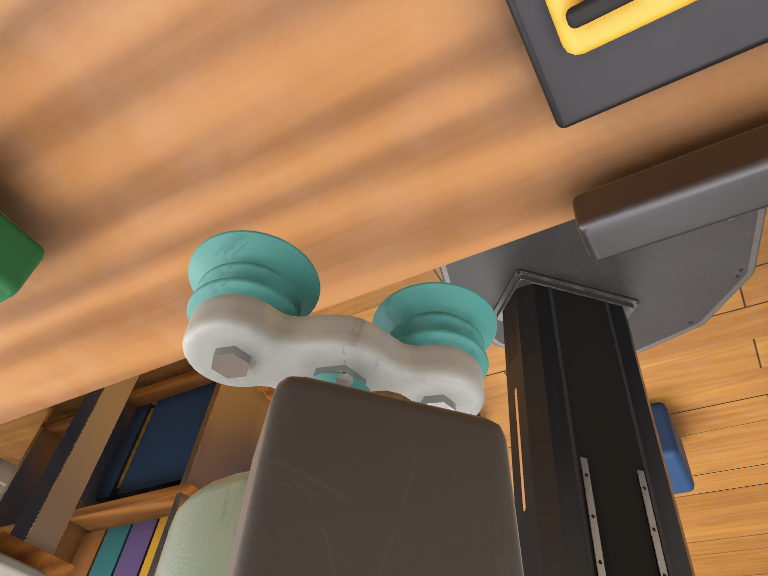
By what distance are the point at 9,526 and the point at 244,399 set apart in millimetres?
781

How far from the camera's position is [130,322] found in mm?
466

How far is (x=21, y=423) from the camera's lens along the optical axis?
221.0 cm

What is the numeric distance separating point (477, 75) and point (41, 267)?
33.5 centimetres

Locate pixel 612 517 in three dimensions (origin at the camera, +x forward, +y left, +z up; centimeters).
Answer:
(81.0, -30.9, -31.1)

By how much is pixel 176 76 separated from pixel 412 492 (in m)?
0.306

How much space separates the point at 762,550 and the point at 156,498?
2.293 m

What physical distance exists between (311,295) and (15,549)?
3.573 feet

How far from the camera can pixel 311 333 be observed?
0.130 meters

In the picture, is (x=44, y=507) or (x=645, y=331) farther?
(x=645, y=331)

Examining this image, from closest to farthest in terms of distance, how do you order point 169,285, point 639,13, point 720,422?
point 639,13
point 169,285
point 720,422

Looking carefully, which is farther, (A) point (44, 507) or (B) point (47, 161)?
(A) point (44, 507)

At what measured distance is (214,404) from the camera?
63.35 inches

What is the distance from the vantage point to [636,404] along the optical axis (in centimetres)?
96.5

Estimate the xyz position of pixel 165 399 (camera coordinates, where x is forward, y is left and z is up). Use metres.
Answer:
(1.854, 0.677, -0.345)

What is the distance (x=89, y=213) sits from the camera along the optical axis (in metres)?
0.391

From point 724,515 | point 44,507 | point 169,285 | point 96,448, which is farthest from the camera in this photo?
point 724,515

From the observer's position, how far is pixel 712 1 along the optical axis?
0.238 meters

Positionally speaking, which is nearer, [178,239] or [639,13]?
[639,13]

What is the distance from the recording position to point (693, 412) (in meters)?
1.781

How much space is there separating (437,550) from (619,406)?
0.974 metres

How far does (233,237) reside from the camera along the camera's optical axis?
139mm

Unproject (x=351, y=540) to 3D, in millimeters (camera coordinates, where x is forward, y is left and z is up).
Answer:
(62, 3, -26)
